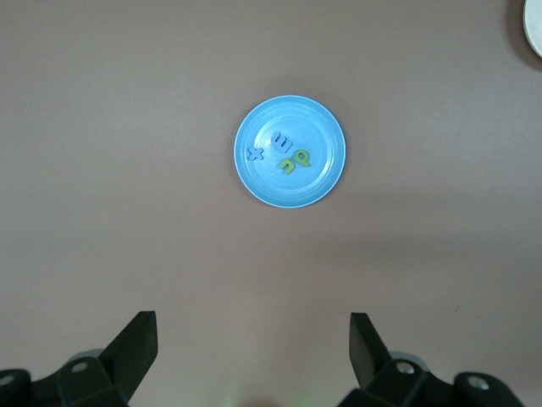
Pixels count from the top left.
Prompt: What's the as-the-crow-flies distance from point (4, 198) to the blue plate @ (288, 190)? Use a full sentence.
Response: Between point (4, 198) and the blue plate @ (288, 190), the distance is 0.560 metres.

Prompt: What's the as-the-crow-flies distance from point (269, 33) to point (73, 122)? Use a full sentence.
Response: Between point (269, 33) and point (73, 122), the distance is 0.402 metres.

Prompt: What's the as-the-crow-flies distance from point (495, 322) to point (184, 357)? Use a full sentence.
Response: Between point (495, 322) and point (184, 357), the distance is 0.639 metres.

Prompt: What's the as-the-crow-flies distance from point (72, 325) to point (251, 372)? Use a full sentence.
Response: Between point (72, 325) and point (251, 372), the distance is 0.388 metres.

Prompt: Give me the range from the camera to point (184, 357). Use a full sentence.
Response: The distance between the lens and point (184, 357) is 0.686 metres.

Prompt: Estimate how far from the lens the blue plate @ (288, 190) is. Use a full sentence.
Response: The blue plate @ (288, 190) sits 0.614 metres from the camera.

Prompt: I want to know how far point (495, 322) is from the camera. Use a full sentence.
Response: The depth of point (495, 322) is 0.651 metres.

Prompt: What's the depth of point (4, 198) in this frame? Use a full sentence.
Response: Point (4, 198) has a depth from the camera of 0.643 metres.

